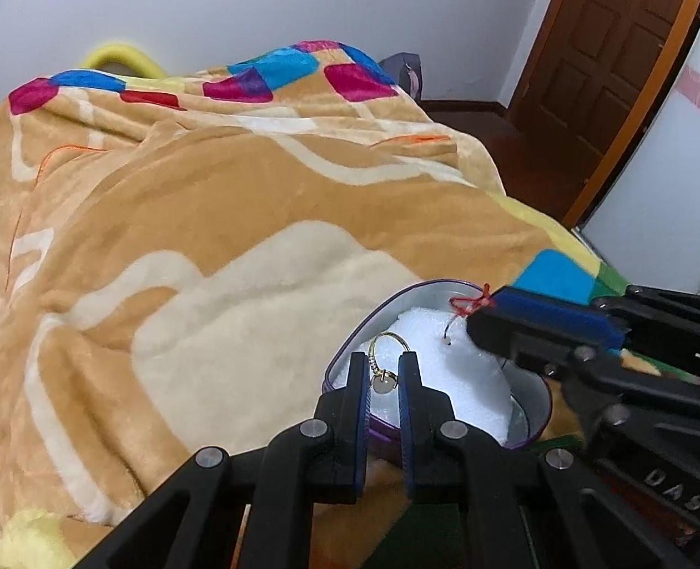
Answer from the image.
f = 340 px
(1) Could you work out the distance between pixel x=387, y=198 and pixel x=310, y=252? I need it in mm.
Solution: 82 mm
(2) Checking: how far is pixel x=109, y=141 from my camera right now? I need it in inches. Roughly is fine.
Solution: 13 in
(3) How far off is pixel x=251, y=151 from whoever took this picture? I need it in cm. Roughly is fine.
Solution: 24 cm
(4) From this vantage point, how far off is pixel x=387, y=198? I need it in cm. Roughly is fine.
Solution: 25 cm
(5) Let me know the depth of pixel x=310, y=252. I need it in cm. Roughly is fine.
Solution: 21 cm
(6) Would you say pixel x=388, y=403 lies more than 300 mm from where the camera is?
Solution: No
